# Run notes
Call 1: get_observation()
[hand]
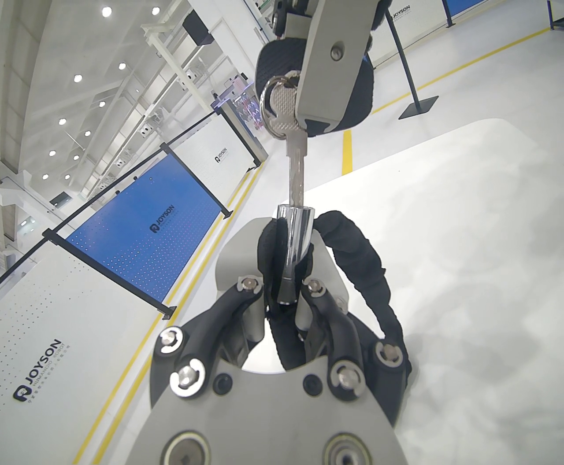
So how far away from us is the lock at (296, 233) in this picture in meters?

0.10 m

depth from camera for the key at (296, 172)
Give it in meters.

0.10 m

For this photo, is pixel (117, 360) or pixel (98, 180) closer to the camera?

pixel (117, 360)

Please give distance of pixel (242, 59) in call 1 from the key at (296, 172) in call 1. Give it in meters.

5.33 m

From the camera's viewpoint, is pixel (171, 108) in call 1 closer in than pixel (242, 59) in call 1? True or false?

false

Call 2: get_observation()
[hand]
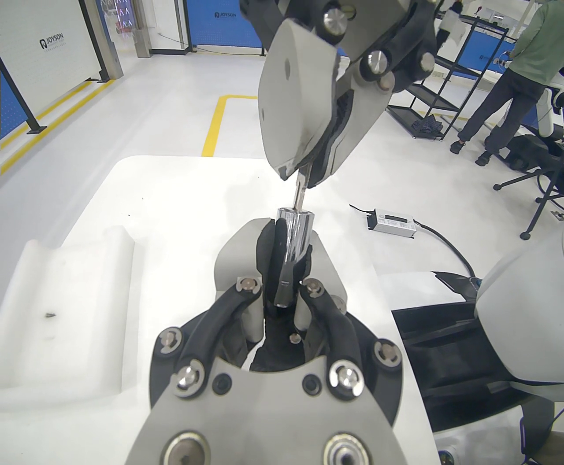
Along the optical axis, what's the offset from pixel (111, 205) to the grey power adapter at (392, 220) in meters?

0.84 m

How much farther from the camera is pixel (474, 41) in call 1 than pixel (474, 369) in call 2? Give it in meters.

1.65 m

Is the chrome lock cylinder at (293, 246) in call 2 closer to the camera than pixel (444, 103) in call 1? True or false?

true

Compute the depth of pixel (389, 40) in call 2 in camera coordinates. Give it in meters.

0.08 m

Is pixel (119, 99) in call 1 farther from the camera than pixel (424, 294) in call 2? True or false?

true

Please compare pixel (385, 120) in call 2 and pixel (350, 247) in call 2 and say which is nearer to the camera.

pixel (350, 247) in call 2

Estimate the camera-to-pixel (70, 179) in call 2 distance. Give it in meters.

1.42 m

